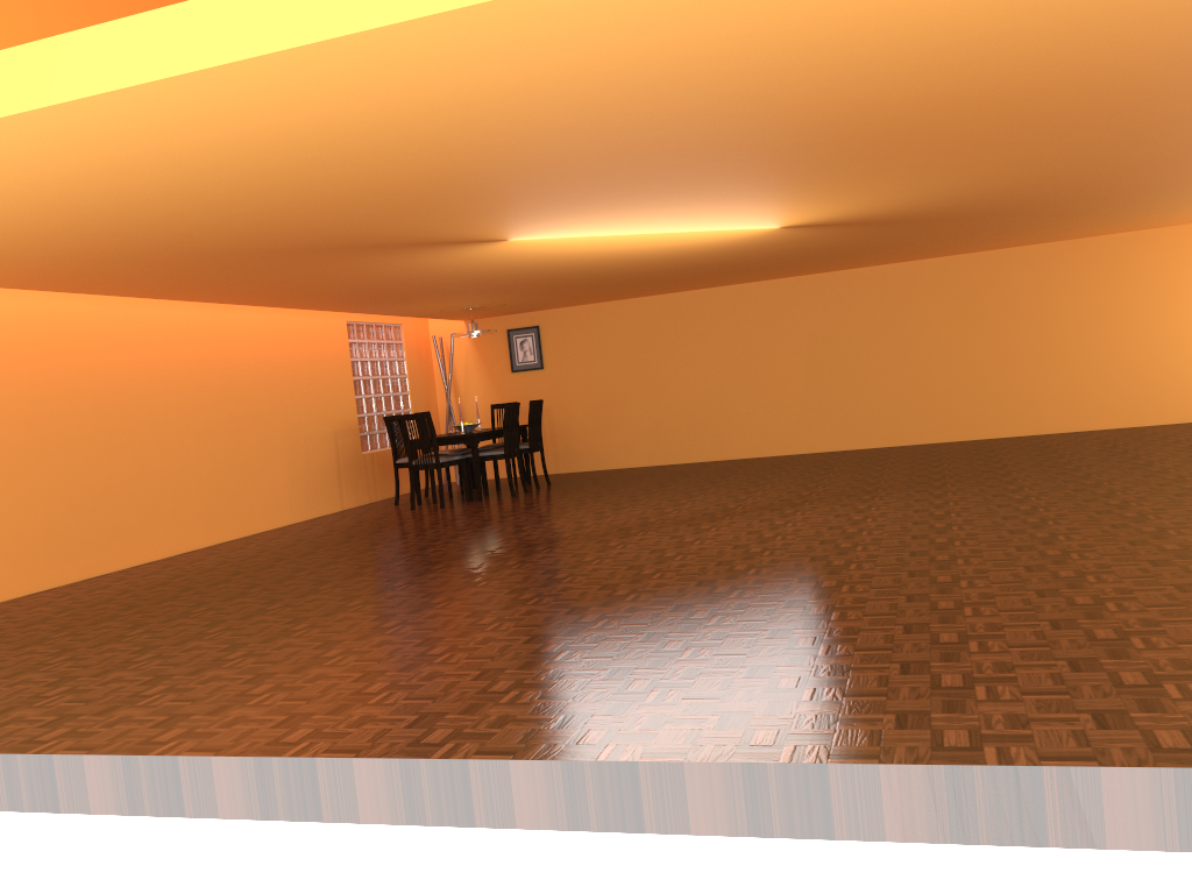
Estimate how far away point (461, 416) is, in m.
9.036
